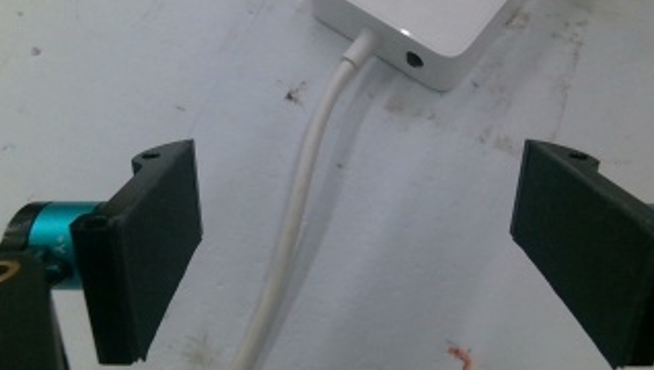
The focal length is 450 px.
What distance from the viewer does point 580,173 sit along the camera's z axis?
0.09m

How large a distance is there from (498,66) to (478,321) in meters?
0.12

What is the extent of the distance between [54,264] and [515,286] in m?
0.17

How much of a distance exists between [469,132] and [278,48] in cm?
10.5

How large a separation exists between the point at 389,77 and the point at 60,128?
0.17m

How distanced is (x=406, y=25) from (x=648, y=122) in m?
0.12

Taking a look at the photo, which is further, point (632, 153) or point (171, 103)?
point (171, 103)

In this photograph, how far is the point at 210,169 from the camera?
21.3 cm

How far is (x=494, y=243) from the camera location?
189mm

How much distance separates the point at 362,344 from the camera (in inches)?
7.22

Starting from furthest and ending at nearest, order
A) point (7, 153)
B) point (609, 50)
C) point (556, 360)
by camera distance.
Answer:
point (7, 153) > point (609, 50) > point (556, 360)

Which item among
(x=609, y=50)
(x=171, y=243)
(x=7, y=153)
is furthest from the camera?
(x=7, y=153)

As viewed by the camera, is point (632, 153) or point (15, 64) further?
point (15, 64)

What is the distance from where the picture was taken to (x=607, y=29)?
21.0 centimetres

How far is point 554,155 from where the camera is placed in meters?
0.09

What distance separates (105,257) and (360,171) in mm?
144

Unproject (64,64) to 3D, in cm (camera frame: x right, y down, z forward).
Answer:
(-14.6, -6.7, 24.1)

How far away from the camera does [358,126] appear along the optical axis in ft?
0.69

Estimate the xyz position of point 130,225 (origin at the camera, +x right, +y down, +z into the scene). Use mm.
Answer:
(-33, 7, 74)

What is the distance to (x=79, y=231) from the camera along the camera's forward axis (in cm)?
7.0

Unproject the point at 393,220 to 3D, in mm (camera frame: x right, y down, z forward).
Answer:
(29, 15, 196)

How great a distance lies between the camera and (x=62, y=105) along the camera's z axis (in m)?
0.23

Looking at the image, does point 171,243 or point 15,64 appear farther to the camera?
point 15,64
